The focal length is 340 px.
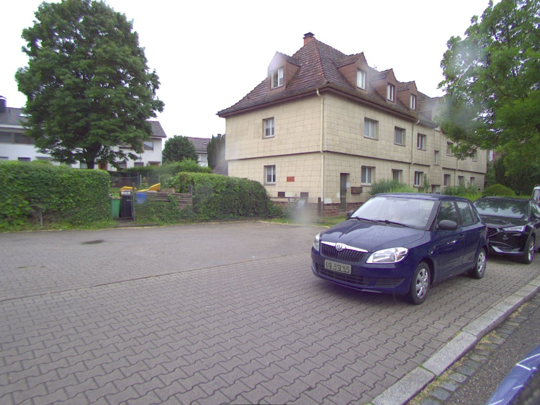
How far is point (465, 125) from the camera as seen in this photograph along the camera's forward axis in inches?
515

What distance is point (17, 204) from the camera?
33.1 feet

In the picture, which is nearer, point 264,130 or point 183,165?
point 264,130

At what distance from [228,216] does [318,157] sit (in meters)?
5.38

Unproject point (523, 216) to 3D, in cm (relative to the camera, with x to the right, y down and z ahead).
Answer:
(603, 32, 820)

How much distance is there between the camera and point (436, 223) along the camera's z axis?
16.1 ft

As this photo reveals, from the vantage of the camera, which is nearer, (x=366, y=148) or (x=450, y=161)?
(x=366, y=148)

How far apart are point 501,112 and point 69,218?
14.9m

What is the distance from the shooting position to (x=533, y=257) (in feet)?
26.0

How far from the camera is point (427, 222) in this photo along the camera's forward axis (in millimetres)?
4990

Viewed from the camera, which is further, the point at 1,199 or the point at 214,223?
the point at 214,223

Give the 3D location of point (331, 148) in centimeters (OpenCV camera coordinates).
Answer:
(304, -256, 1669)

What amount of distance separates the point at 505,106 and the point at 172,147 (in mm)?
45225

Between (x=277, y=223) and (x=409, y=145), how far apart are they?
12.7 meters

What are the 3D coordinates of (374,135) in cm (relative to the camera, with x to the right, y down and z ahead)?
(615, -381, 2002)

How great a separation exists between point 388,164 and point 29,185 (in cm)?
1865

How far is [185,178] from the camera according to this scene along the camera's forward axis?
1518 cm

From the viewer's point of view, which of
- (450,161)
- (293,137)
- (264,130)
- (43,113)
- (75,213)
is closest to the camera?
(75,213)

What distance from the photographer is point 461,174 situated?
3140 cm

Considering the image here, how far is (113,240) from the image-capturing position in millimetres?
8530

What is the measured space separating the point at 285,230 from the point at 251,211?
4645mm

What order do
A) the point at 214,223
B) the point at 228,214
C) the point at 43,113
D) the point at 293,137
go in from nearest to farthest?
the point at 214,223
the point at 228,214
the point at 293,137
the point at 43,113

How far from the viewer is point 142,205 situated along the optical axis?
12.8 m
